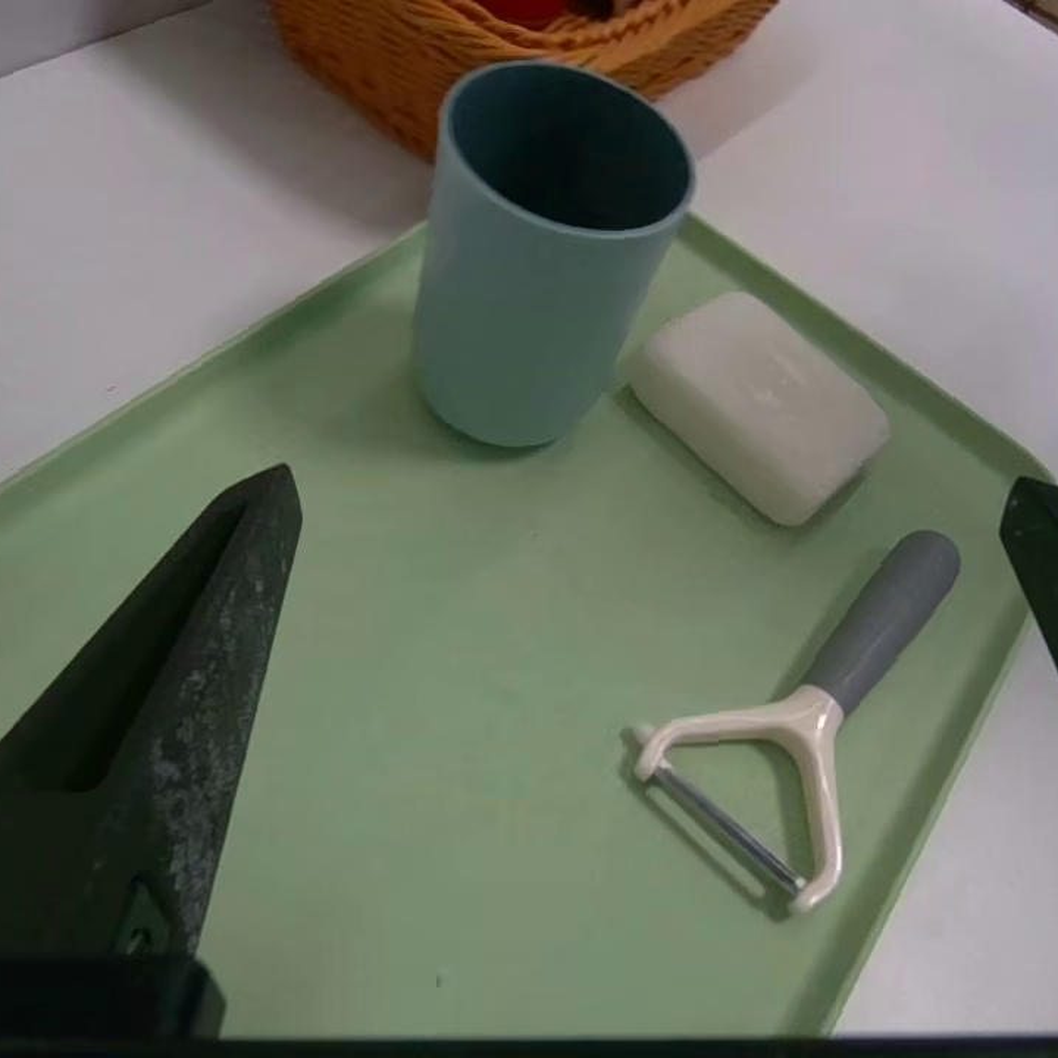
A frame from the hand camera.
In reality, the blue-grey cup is 0.066 m wide.
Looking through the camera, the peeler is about 0.283 m away.
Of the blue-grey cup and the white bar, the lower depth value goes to the blue-grey cup.
